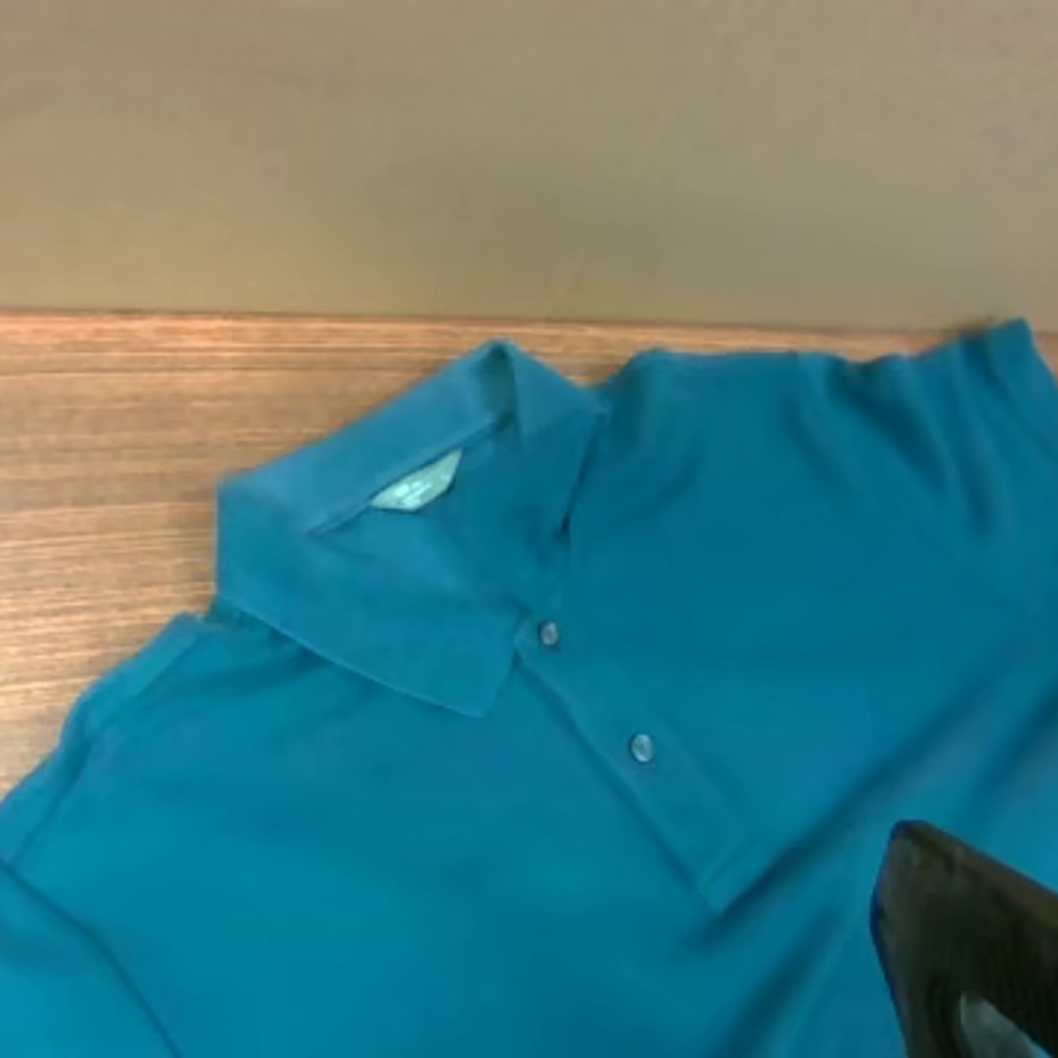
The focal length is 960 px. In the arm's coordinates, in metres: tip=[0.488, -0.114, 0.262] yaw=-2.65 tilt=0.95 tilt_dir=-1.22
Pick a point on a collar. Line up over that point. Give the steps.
Collar: at (415, 627)
Spot straight below the gripper: (260, 978)
Offset right in the picture ≈ 0.052 m
Offset up in the picture ≈ 0.133 m
Picture right, in the arm's axes = (cos(yaw), sin(yaw)) = (cos(-2.65), sin(-2.65)) = (-0.882, -0.472)
Picture up, in the arm's axes = (-sin(yaw), cos(yaw)) = (0.472, -0.882)
Move = offset right · picture right + offset up · picture up = 0.052 · (-0.882, -0.472) + 0.133 · (0.472, -0.882) = (0.017, -0.142) m
New position = tip + move = (0.488, -0.114) + (0.017, -0.142) = (0.505, -0.256) m
Length of the move = √(0.017² + (-0.142)²) = 0.143 m
Lined up before the move (within 0.02 m)? 0.143 ≥ 0.02, so no
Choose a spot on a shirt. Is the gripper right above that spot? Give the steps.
Shirt: at (671, 621)
Spot straight below the gripper: (260, 978)
Offset right in the picture ≈ 0.169 m
Offset up in the picture ≈ 0.148 m
Picture right, in the arm's axes = (cos(yaw), sin(yaw)) = (cos(-2.65), sin(-2.65)) = (-0.882, -0.472)
Picture up, in the arm's axes = (-sin(yaw), cos(yaw)) = (0.472, -0.882)
Move = offset right · picture right + offset up · picture up = 0.169 · (-0.882, -0.472) + 0.148 · (0.472, -0.882) = (-0.079, -0.210) m
New position = tip + move = (0.488, -0.114) + (-0.079, -0.210) = (0.409, -0.324) m
Length of the move = √((-0.079)² + (-0.210)²) = 0.224 m
Lined up (within 0.02 m)? 0.224 ≥ 0.02, so no
